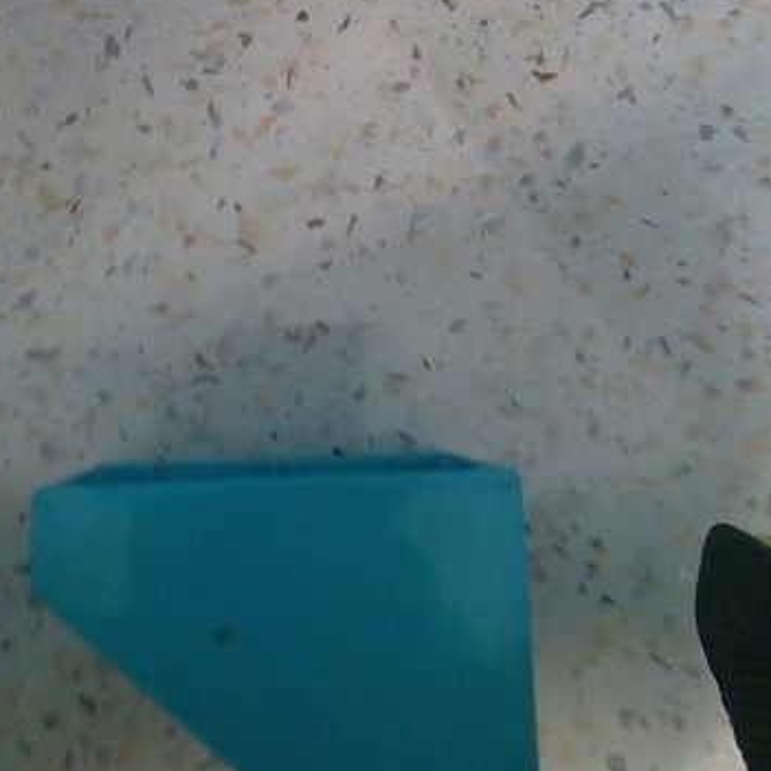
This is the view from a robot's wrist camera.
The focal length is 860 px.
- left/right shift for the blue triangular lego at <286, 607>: 0.005 meters left.
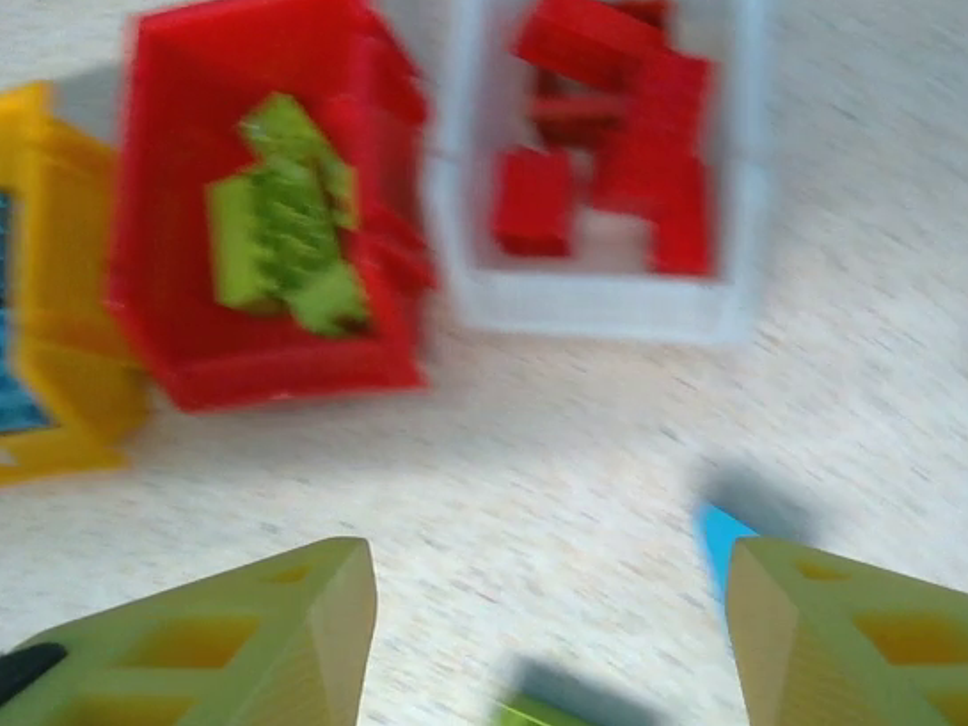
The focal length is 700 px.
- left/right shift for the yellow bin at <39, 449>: 0.233 meters left.
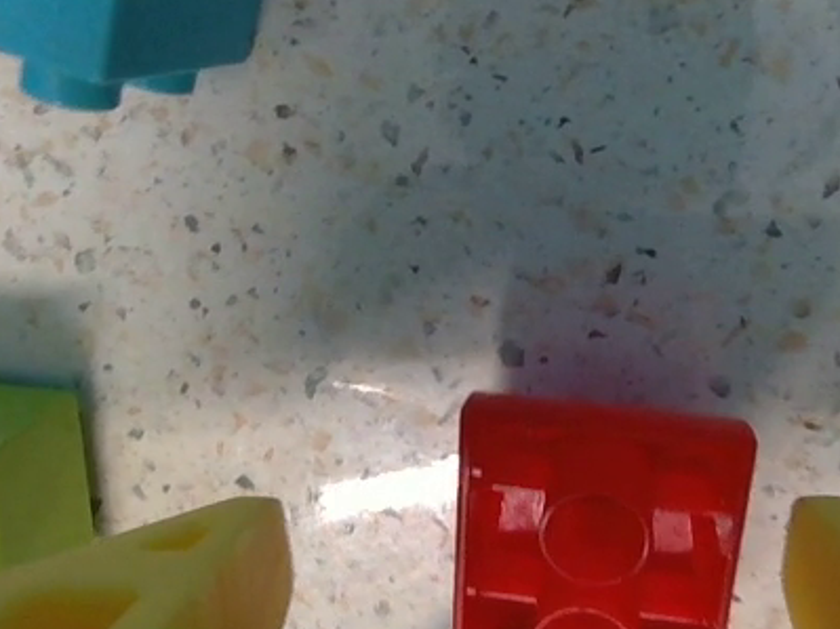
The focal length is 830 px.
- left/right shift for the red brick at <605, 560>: 0.008 meters right.
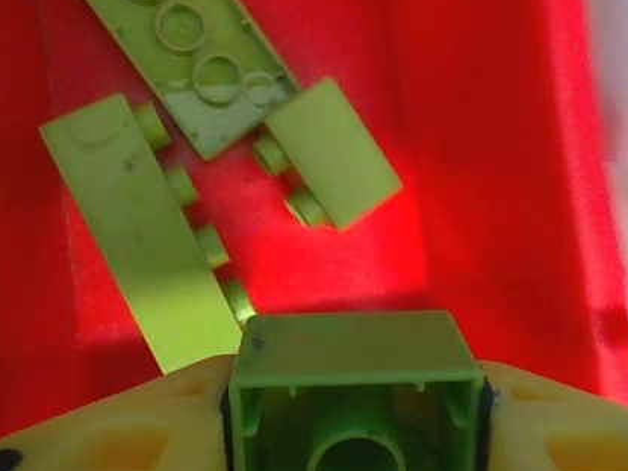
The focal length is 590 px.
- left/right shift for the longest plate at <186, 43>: 0.045 meters left.
